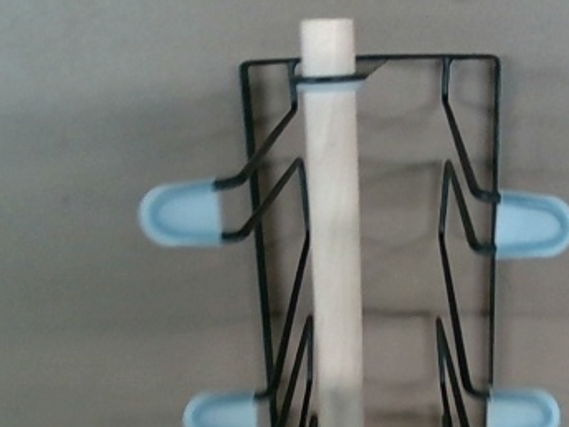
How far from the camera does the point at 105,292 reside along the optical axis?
0.392 meters

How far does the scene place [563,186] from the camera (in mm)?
324

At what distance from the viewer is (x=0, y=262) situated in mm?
400

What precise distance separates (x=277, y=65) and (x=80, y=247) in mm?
156

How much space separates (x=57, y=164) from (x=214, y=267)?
10.2 cm

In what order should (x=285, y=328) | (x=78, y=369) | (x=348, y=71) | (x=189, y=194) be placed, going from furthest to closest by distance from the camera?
(x=78, y=369)
(x=285, y=328)
(x=189, y=194)
(x=348, y=71)

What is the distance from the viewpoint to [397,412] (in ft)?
1.237

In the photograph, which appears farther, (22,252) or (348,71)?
(22,252)

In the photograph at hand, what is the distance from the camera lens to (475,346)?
14.03 inches

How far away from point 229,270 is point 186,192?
0.576ft

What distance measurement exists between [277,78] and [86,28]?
0.332 feet

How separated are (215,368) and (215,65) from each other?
17.6 centimetres

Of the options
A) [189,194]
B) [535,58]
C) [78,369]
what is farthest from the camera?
[78,369]

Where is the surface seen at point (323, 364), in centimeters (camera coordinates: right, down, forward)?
(1.2, 4.4, 18.7)

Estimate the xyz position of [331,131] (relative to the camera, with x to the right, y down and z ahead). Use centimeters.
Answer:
(1.2, -2.1, 16.4)

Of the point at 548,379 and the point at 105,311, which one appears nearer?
the point at 548,379

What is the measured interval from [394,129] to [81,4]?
17.2 centimetres

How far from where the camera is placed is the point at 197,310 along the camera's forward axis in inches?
15.12

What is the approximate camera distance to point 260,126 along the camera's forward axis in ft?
1.144

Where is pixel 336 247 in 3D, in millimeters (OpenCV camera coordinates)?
(14, 9, 174)

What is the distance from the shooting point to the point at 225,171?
359mm

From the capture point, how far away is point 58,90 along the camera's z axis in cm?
36.6

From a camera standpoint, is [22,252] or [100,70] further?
[22,252]
